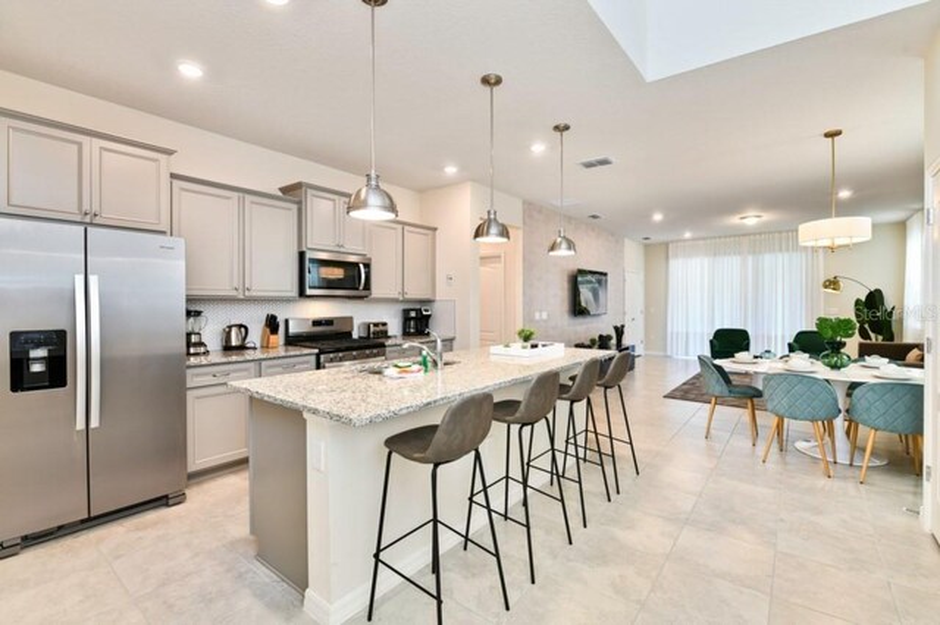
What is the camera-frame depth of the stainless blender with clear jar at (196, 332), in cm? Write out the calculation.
Edges: (195, 309), (197, 355)
Real span across the view ~ 37.9 cm
Span in pixels = sqrt((197 - 195)**2 + (355 - 309)**2) = 46 px
Focal length ~ 430 px
Distance from the camera = focal length * real span / span in pixels = 430 * 37.9 / 46 = 354.3 cm
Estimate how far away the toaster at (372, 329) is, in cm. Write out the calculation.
Edges: (359, 330), (388, 329)
Real span across the view ~ 33.9 cm
Span in pixels = sqrt((388 - 359)**2 + (330 - 329)**2) = 29 px
Distance from the camera = focal length * real span / span in pixels = 430 * 33.9 / 29 = 502.7 cm
